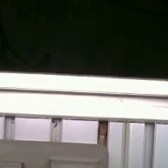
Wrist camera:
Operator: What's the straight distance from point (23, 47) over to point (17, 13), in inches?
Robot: 4.5 inches.
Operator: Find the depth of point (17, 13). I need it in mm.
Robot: 1128 millimetres.
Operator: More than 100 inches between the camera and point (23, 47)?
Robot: No.
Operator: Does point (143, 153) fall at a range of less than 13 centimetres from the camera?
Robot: No.
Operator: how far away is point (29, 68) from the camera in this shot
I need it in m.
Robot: 1.115 metres.
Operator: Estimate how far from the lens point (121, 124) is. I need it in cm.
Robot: 28.7 centimetres.
